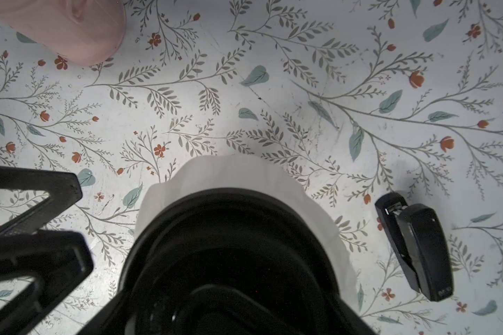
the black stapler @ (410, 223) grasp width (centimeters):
5
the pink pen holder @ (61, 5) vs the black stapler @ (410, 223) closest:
pink pen holder
